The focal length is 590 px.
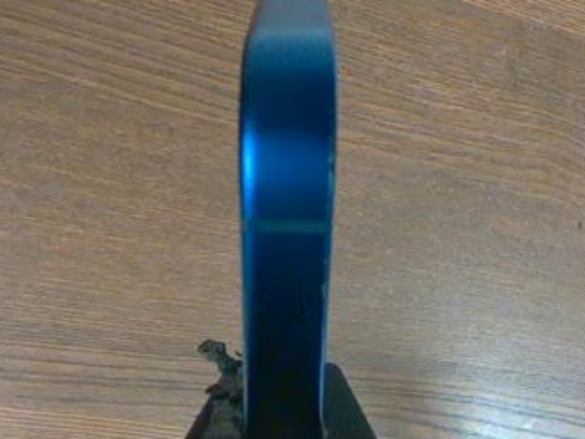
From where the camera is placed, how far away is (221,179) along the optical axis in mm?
334

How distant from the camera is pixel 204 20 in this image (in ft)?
1.049

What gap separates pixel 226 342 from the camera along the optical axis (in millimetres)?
348

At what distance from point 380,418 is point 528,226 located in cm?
15.6

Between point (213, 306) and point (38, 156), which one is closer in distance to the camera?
point (38, 156)

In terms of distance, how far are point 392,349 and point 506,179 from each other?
0.130 m

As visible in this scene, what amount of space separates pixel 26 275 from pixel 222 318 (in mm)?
110

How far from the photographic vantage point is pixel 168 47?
0.318 meters

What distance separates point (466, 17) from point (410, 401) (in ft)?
0.800

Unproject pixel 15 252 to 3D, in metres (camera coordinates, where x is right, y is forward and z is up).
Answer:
(-0.149, 0.316, -0.017)

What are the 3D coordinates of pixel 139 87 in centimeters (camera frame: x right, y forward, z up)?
(-8.3, 31.7, 7.2)

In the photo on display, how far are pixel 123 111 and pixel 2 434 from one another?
0.623 feet

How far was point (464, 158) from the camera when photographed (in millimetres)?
365

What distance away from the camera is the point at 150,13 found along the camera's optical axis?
313 millimetres

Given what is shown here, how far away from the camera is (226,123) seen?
1.084 feet

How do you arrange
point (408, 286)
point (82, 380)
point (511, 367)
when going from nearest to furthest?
1. point (82, 380)
2. point (408, 286)
3. point (511, 367)

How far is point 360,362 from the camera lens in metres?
0.369

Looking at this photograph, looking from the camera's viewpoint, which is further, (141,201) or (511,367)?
(511,367)

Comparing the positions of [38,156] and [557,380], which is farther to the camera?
[557,380]

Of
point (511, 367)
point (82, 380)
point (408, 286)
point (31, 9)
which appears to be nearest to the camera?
point (31, 9)

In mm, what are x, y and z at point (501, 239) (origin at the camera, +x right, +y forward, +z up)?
(134, 379, -13)

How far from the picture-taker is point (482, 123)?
364 mm

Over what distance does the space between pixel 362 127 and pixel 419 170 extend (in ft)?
0.151
